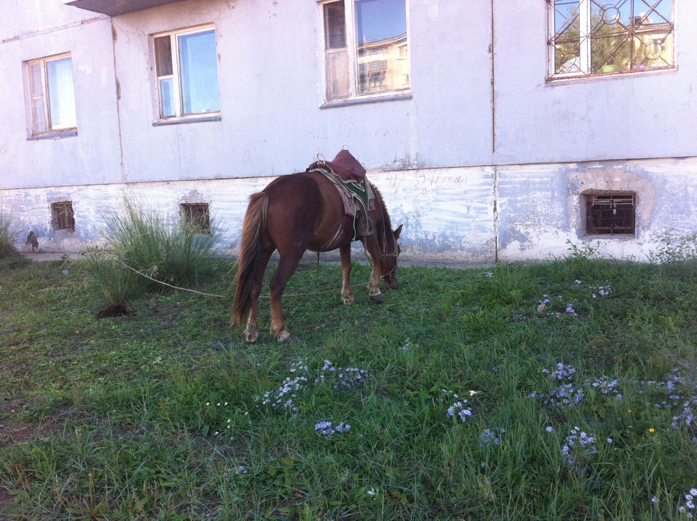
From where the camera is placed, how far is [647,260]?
6844 mm

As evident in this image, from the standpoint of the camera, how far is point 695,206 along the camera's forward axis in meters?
6.62

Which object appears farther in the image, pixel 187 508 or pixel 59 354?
pixel 59 354

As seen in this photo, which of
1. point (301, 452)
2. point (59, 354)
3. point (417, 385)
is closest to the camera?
point (301, 452)

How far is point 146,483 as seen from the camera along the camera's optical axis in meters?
2.84

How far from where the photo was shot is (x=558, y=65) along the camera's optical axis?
7312 millimetres

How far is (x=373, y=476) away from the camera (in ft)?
9.29

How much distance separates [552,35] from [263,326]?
4985 mm

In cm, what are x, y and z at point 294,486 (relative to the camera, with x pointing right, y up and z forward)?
(-26, -107, 282)

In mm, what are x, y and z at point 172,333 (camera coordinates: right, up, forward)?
(-1642, -683, 5539)

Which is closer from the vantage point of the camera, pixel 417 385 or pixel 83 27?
pixel 417 385

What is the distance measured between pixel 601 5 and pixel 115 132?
8222mm

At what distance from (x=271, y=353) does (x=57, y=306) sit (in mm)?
3559

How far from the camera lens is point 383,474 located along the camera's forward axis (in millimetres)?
2838

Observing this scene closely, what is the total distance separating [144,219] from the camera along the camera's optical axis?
25.0 ft

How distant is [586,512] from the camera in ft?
8.22

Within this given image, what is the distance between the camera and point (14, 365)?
474cm

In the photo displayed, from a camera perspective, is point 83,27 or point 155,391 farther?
point 83,27

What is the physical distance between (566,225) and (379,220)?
2.58 m

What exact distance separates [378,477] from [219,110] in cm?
811

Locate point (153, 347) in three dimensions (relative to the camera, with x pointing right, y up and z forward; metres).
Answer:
(-1.67, -0.75, 5.09)

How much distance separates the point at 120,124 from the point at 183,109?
1.33 metres

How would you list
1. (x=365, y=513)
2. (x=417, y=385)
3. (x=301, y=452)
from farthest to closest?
(x=417, y=385)
(x=301, y=452)
(x=365, y=513)
